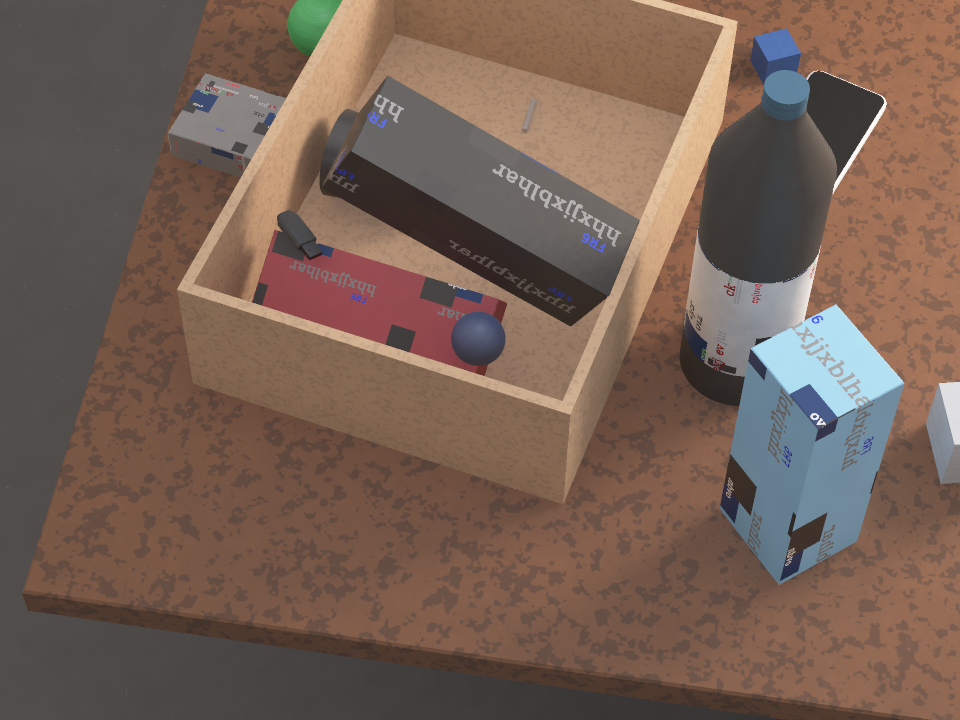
Which has more distance from the camera: the ball at pixel (478, 338) or the point at (17, 25)?
=> point at (17, 25)
Depth order question: does the point at (632, 204) come after the box at pixel (808, 442) going away from the camera?
=> yes
For this image, determine the depth of the point at (605, 49). (in cm) Leave out the unit.
=> 180
